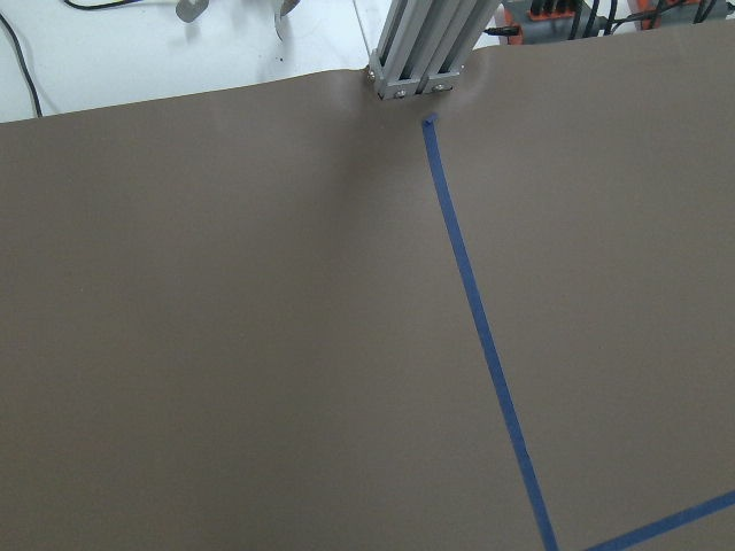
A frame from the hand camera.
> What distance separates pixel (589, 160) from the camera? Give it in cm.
I'd say 44.9 centimeters.
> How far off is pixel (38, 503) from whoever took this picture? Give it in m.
Roughly 0.331 meters.
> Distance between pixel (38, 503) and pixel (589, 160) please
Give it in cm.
47.4 centimeters
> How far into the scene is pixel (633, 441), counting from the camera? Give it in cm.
I'd estimate 40.8 centimeters.
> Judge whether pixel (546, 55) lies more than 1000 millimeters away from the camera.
no
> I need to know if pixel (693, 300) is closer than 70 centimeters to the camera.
yes
